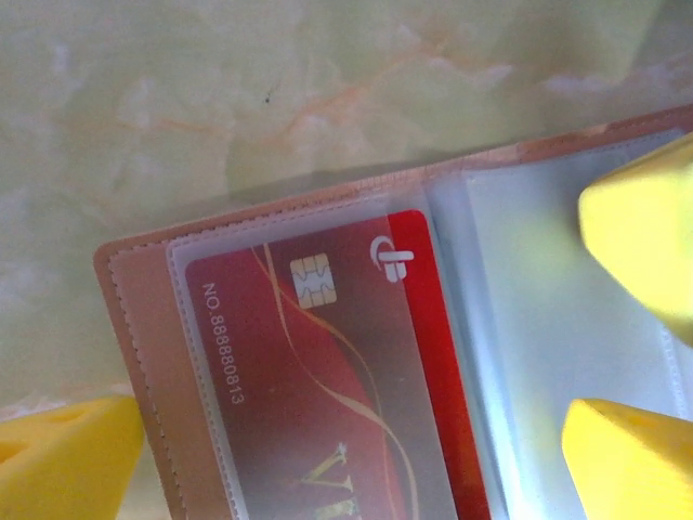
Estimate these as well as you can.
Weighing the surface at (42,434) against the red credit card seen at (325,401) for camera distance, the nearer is the surface at (42,434).
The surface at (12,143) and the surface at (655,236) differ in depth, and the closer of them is the surface at (655,236).
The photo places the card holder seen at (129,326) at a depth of 9.6 centimeters.
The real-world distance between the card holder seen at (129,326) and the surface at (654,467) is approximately 10.3 centimeters.
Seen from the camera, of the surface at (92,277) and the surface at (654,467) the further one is the surface at (92,277).
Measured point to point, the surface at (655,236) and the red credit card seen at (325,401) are 7.3 centimeters apart.
